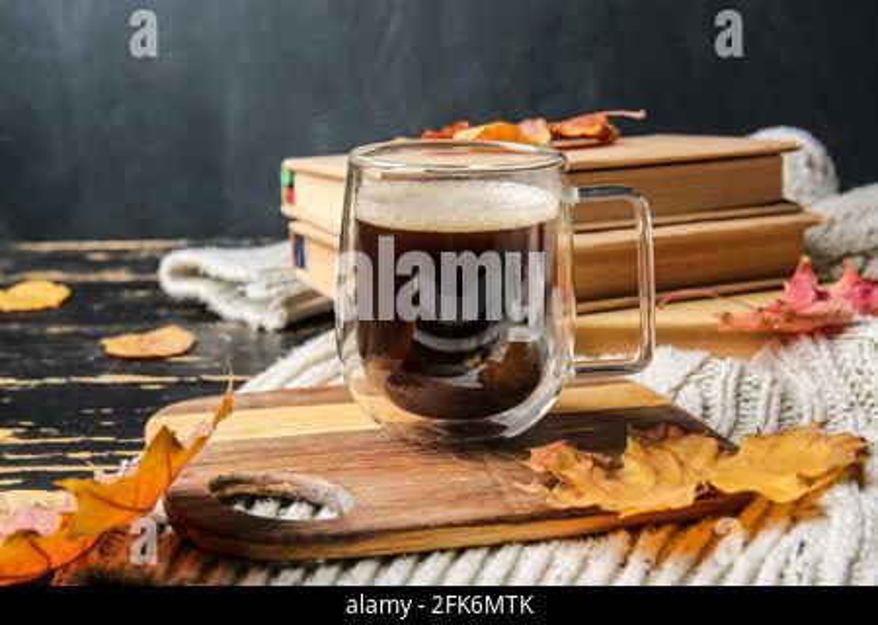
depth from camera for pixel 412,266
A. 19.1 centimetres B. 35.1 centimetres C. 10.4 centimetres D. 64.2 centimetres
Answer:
D
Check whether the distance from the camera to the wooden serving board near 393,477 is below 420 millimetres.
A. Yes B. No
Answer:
B
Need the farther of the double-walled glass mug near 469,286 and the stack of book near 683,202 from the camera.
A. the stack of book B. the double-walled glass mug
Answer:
A
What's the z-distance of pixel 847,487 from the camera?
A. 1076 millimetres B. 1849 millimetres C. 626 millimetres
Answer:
C
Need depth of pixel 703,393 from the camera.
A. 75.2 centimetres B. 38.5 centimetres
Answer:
A
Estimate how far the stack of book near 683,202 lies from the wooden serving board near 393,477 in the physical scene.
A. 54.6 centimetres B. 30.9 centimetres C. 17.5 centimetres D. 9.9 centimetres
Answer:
B
